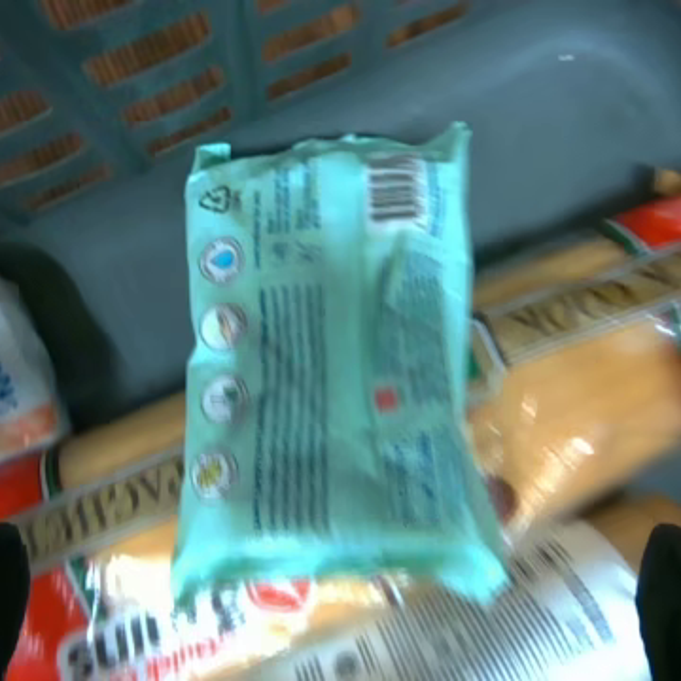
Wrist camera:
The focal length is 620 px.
Prompt: Tell me the end-effector-frame translation to the barcode seen at column 394, row 171. Answer in centimeters. Format: JSON Count right and down and forward as positive.
Response: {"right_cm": 1.9, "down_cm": -4.1, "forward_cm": 9.6}

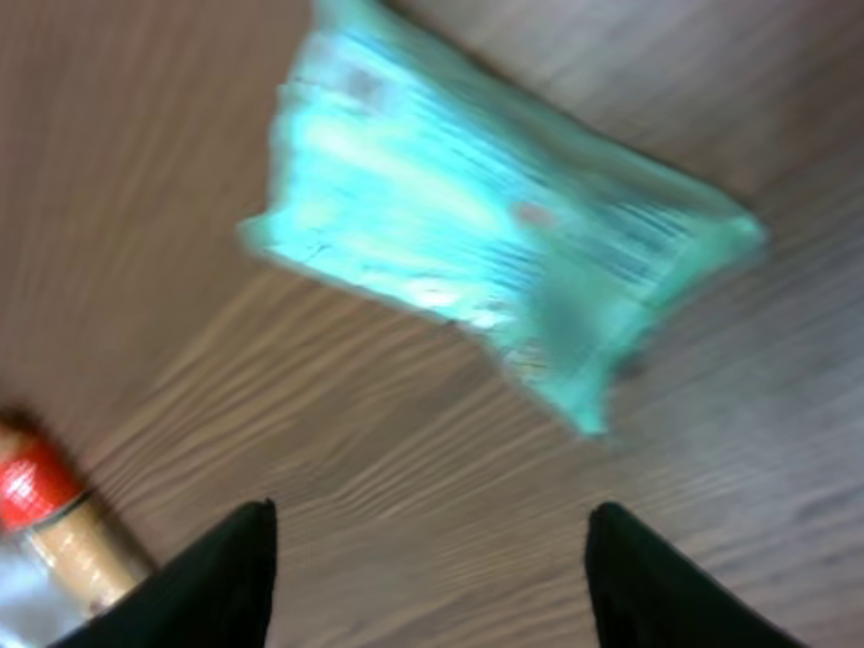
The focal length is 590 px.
Prompt: Tell me the end-effector-frame translation to the small teal packet. Answer in centimeters. Format: JSON Positive means right and down and forward.
Response: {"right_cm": 0.8, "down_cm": -3.2, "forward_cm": 9.2}

